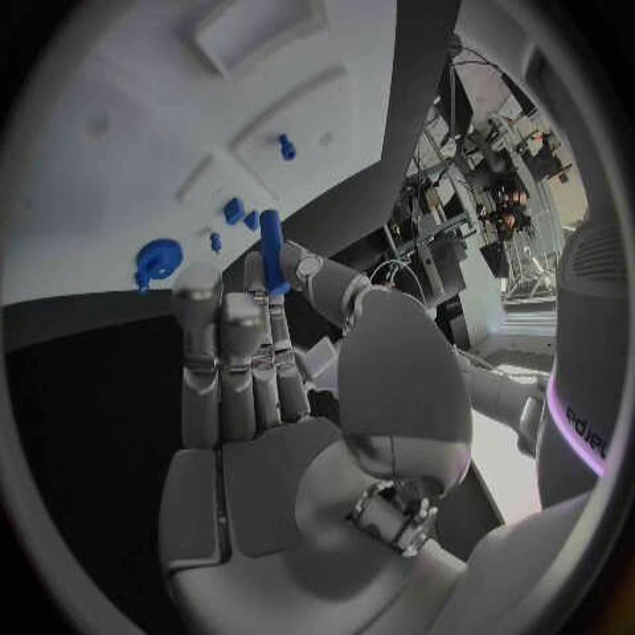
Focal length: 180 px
> I need the actual distance from pixel (x=172, y=213) to pixel (x=279, y=169), not the on-screen one.
a: 20.6 centimeters b: 12.2 centimeters
b
> I need the actual distance from pixel (x=266, y=151) to pixel (x=320, y=140), not the on-screen one.
a: 8.5 centimeters b: 6.0 centimeters
b
> I need the actual distance from pixel (x=180, y=169) to pixel (x=310, y=240), not the on-screen one.
a: 68.3 centimeters b: 48.4 centimeters c: 34.3 centimeters
c
> how much farther is pixel (x=266, y=151) compared to pixel (x=224, y=128)
a: 3.8 centimeters b: 7.6 centimeters c: 15.5 centimeters d: 1.9 centimeters
a
